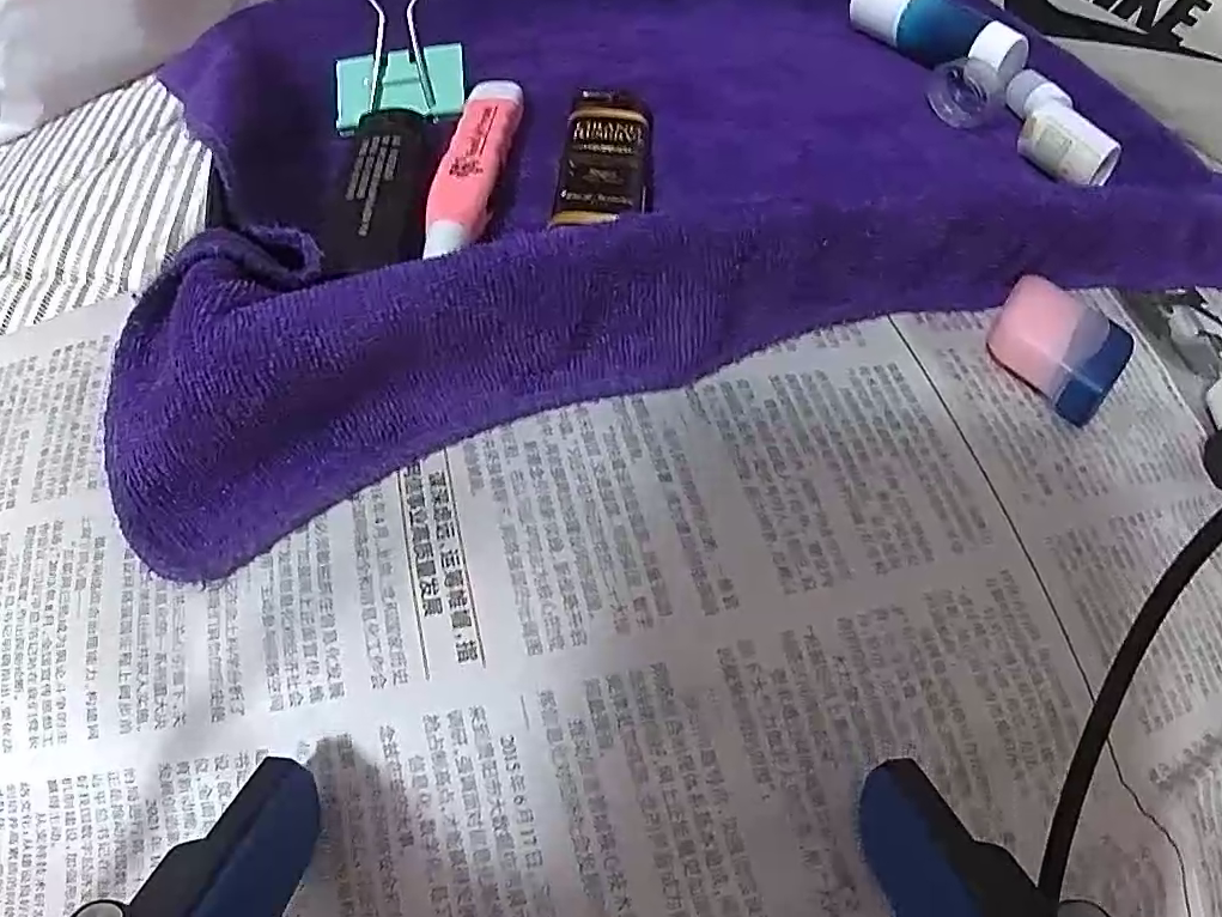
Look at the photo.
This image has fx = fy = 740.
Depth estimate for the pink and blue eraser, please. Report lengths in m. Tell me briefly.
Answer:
That's 0.146 m.
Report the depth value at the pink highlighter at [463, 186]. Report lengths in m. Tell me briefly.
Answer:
About 0.162 m from the camera.
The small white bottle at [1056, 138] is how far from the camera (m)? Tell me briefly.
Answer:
About 0.185 m.
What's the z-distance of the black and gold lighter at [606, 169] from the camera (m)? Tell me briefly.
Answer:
I'd say 0.168 m.
